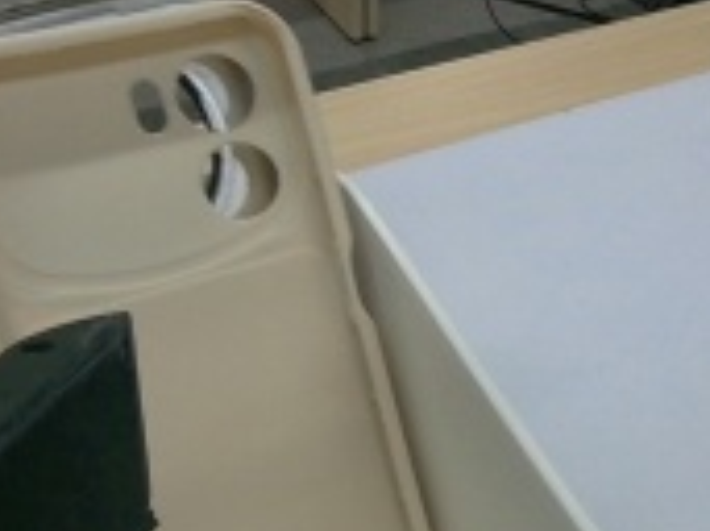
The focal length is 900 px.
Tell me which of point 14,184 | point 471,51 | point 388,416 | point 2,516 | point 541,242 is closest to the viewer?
point 2,516

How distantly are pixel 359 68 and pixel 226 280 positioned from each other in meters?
1.592

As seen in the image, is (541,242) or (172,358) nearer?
(172,358)

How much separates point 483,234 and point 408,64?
145.9 centimetres

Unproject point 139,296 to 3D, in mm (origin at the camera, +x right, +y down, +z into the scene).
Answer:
(-49, 7, 214)

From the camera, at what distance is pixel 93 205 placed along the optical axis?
0.690 ft

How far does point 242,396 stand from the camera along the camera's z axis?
0.221 m

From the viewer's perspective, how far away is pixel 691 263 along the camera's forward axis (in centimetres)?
34.5

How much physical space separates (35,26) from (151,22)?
0.079ft

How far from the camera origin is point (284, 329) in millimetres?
222

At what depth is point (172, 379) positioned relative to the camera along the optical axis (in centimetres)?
21.8

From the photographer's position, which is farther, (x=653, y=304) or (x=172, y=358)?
(x=653, y=304)

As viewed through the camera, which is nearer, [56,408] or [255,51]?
[56,408]

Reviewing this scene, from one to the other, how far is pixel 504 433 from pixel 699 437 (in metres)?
0.140

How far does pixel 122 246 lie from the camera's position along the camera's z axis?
214 mm

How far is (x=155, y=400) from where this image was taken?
0.217 meters

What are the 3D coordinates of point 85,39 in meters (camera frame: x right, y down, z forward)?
(-0.058, -0.049, 0.203)

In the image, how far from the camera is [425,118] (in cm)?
46.7

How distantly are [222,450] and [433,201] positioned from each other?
18.6 cm

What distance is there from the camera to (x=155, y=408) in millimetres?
217

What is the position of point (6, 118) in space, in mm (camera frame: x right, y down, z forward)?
(-74, -31, 202)

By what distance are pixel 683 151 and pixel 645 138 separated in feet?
0.061

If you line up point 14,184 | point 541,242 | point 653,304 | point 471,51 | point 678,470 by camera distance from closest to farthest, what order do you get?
point 14,184
point 678,470
point 653,304
point 541,242
point 471,51
